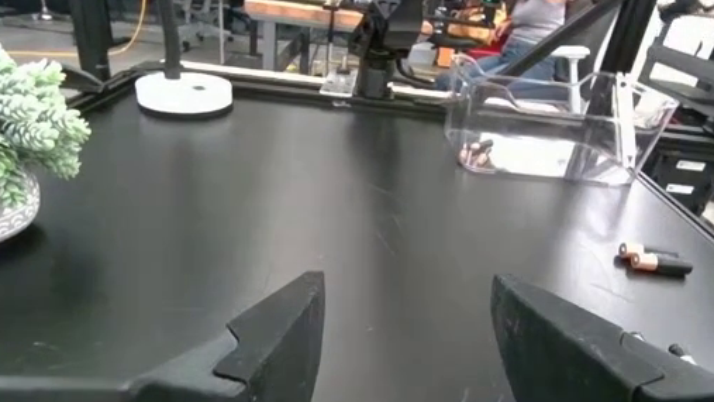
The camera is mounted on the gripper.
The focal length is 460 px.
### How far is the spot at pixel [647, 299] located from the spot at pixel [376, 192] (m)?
0.318 metres

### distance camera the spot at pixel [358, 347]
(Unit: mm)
348 millimetres

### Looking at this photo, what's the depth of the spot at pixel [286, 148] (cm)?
69.5 centimetres

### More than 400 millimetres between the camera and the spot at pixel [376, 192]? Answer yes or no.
yes

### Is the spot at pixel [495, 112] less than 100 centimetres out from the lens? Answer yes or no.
yes

